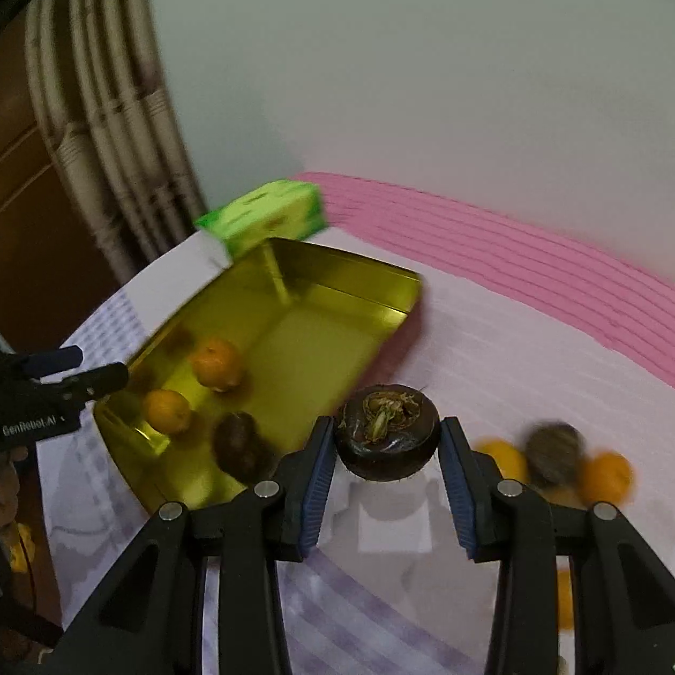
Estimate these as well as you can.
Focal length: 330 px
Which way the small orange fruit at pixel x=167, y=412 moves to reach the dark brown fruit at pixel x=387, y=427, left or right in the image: right.
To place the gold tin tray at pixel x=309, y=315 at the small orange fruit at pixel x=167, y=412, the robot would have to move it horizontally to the left in the image.
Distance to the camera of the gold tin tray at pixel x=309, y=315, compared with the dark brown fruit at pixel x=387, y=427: farther.
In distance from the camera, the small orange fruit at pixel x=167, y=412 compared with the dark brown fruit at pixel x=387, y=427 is farther.
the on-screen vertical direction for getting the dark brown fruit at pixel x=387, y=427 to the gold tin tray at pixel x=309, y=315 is up
